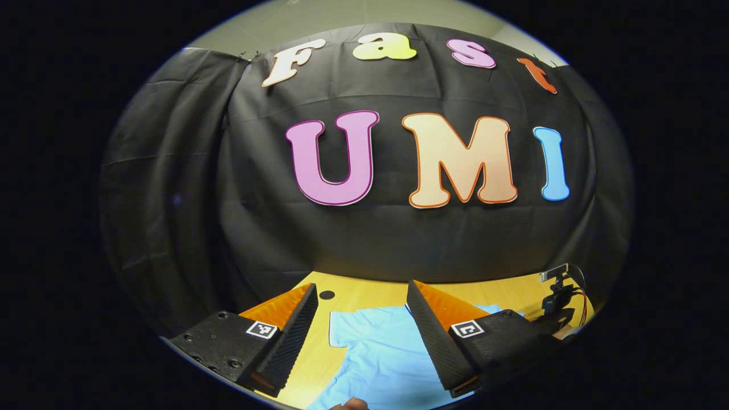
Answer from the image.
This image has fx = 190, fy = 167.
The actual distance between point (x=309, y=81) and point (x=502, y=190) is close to 716 mm.
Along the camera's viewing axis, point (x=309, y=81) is 459 mm out.
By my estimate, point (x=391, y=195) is 479 mm from the camera.
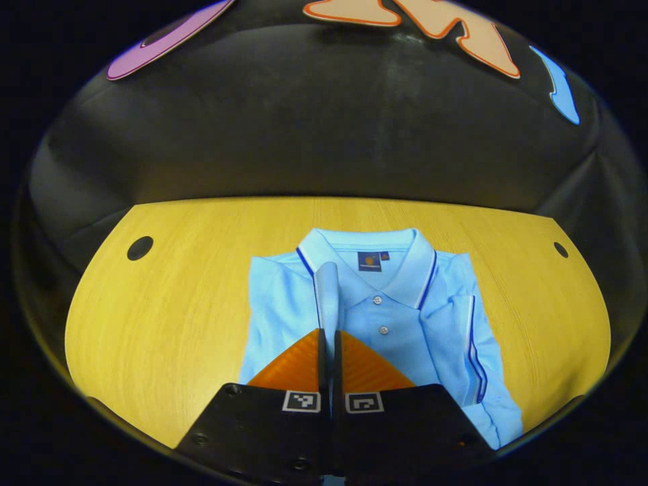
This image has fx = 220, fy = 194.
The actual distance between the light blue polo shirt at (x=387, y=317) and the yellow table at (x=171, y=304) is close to 228 mm.
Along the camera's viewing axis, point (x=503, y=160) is 230 mm out.
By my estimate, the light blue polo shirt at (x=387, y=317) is 185 mm from the camera.
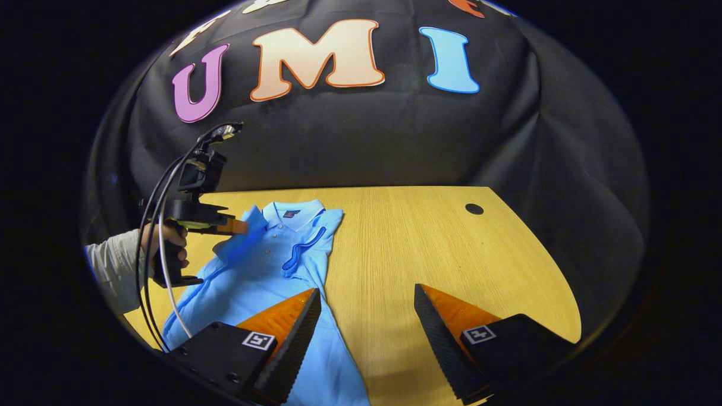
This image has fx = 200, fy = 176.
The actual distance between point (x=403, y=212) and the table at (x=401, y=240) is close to 110 mm.
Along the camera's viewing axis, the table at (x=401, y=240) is 376 mm out.
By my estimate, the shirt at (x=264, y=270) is 306 mm from the camera.
